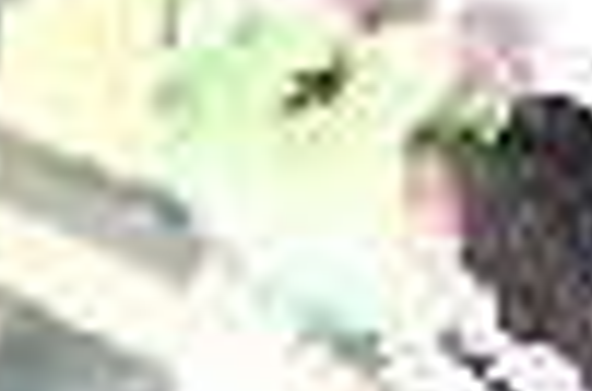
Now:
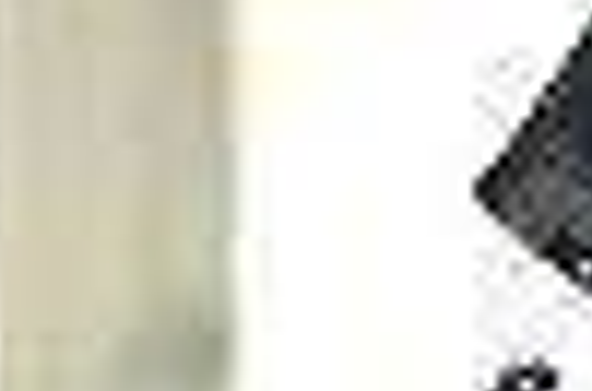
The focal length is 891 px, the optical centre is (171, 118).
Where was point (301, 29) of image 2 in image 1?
out of view
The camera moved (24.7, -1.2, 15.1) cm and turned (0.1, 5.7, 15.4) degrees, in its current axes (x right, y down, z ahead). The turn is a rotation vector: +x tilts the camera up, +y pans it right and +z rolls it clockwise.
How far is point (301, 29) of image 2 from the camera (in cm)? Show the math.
Same point in image 1: out of view, so can't triangulate
Depth ≈ 15.6 cm
